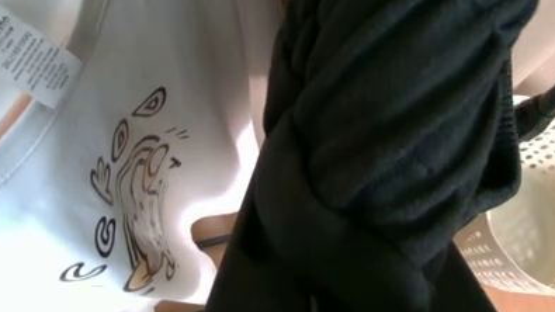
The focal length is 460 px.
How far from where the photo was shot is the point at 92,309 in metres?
0.37

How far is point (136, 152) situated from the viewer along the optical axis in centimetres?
38.1

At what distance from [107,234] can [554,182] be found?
3.887 feet

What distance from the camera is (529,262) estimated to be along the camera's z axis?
1169mm

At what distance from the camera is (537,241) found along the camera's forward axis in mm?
1183

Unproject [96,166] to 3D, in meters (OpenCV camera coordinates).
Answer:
(-0.118, 0.007, 0.302)

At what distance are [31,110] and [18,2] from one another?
0.05 m

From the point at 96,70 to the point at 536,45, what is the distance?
37.60 inches

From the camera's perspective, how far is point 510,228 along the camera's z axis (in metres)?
1.20

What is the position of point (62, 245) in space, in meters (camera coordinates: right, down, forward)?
(-0.130, 0.054, 0.282)

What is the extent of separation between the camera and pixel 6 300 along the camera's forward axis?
0.26 metres

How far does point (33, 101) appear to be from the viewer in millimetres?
208

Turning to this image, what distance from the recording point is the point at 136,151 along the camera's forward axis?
1.248ft

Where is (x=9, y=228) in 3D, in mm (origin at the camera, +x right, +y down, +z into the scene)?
(-135, 36, 233)

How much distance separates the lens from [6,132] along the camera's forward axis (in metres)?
0.20
